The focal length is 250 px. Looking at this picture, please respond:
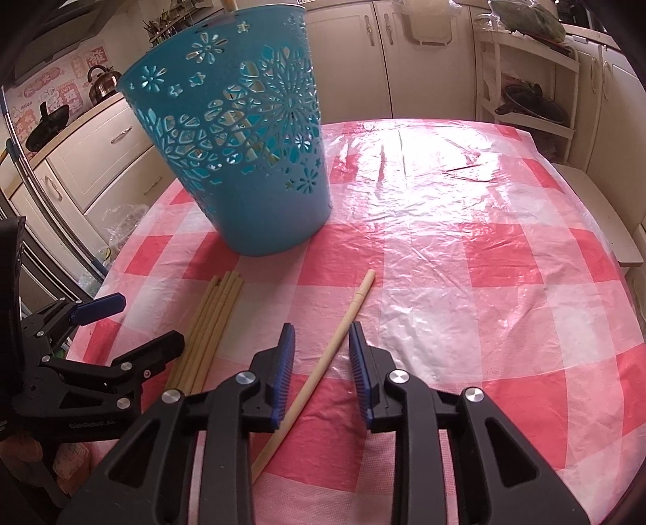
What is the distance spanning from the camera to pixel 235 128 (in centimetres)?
10.3

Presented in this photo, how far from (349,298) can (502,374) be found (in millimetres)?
98

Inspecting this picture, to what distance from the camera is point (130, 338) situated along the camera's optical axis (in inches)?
6.30

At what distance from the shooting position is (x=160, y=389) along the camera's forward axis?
0.128 meters

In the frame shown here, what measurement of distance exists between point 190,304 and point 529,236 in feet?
0.861

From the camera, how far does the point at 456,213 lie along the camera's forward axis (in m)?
0.169

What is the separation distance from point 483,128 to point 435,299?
0.282m

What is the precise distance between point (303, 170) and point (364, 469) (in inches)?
6.59

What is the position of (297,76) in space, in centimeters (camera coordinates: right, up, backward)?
(-1.4, 10.5, -10.4)

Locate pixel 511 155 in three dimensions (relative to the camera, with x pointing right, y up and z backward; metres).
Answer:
(0.216, 0.132, -0.201)

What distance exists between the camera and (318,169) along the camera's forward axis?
160mm

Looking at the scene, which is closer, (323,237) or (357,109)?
(323,237)

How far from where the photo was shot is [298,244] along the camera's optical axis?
0.601ft

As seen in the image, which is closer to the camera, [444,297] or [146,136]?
[444,297]

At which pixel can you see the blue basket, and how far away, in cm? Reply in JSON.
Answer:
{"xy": [242, 162], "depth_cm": 12.0}

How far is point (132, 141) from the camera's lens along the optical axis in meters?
0.813

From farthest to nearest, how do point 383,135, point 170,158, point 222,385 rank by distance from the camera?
point 383,135
point 170,158
point 222,385

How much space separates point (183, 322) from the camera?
160mm
